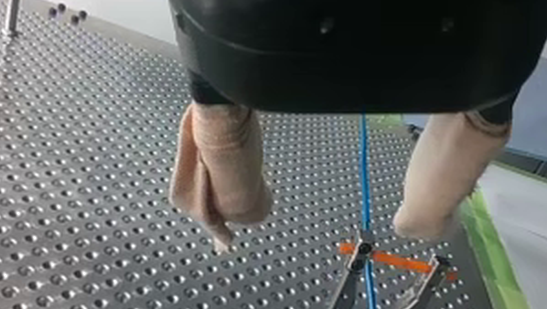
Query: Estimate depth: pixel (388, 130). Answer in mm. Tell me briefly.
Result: Pixel (388, 130) sits 789mm from the camera.
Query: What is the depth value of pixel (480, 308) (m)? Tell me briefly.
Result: Seen from the camera, pixel (480, 308) lies at a depth of 0.469m.
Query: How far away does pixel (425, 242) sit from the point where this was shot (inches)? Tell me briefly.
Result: Measured from the camera, pixel (425, 242) is 21.2in away.
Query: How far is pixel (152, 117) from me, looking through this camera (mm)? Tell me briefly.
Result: The distance between the lens and pixel (152, 117) is 588mm.
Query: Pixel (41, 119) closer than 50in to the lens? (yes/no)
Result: Yes
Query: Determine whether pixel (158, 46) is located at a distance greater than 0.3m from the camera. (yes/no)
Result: Yes
